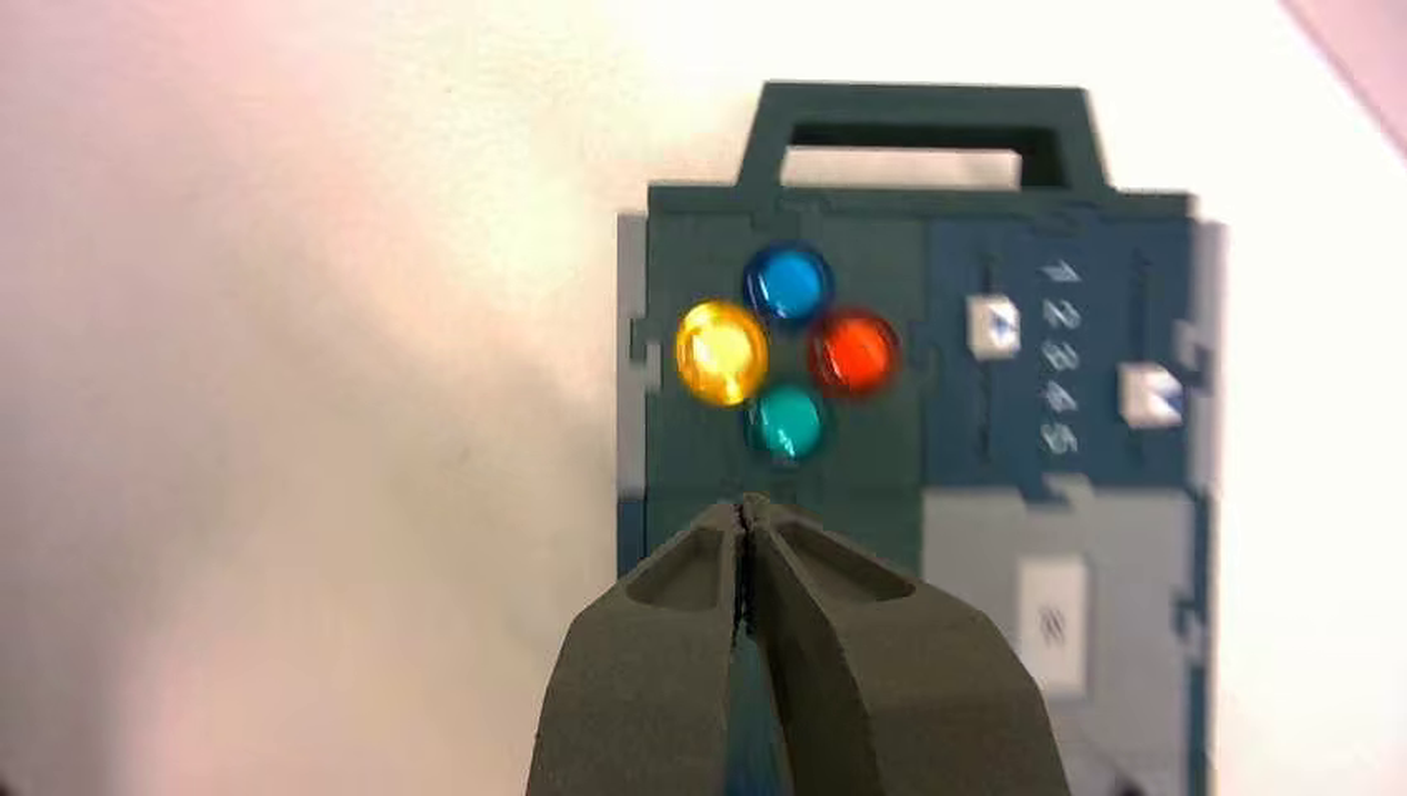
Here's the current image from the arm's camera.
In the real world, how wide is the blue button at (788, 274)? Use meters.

roughly 0.030 meters

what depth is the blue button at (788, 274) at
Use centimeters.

roughly 24.5 centimeters

